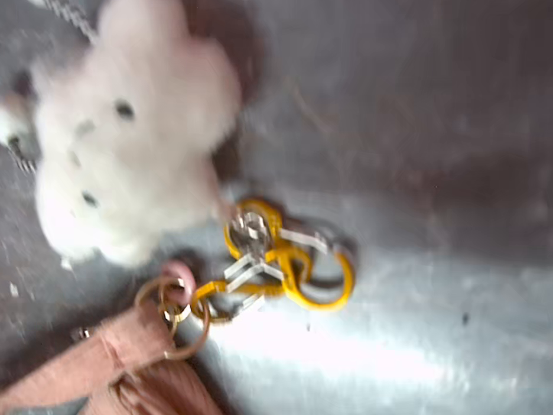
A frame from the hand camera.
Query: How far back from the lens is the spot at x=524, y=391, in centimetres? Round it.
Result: approx. 15 centimetres
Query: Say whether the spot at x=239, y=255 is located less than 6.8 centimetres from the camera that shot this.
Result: nope
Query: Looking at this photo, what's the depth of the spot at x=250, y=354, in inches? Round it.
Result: approx. 7 inches
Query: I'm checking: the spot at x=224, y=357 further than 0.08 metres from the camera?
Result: yep
